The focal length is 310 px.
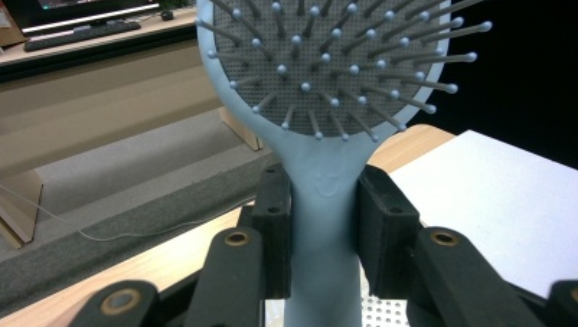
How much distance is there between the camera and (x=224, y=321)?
4.9 centimetres

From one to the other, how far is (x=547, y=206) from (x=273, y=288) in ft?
1.419

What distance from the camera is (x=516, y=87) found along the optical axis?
0.784m

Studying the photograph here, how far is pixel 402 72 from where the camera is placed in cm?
8.3

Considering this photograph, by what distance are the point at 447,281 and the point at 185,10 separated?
182.2cm

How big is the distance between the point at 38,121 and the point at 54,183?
2.525ft

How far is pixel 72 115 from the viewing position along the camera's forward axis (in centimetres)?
137.3

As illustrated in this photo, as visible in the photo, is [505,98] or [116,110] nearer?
[505,98]

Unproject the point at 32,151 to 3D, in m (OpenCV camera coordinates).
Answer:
(-1.106, -0.049, 1.364)

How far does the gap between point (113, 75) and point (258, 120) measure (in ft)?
5.058

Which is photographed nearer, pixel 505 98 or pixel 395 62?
pixel 395 62

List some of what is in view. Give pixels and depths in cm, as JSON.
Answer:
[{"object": "bristles", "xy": [329, 59], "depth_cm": 7.9}]

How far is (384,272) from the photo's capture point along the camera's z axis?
7.9 centimetres

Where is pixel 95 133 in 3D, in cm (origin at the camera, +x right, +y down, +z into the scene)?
(-89.0, -13.9, 145.6)

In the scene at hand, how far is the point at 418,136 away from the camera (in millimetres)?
570

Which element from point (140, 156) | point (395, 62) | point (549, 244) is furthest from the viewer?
point (140, 156)

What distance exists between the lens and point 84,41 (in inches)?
51.93

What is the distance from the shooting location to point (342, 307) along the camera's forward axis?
3.88 inches
